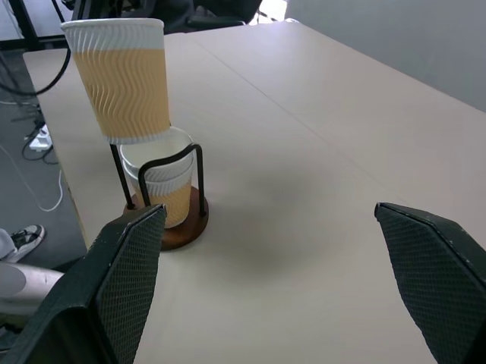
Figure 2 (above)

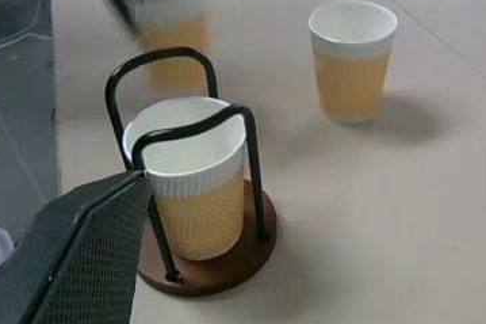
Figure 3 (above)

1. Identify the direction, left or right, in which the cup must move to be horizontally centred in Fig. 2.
Right
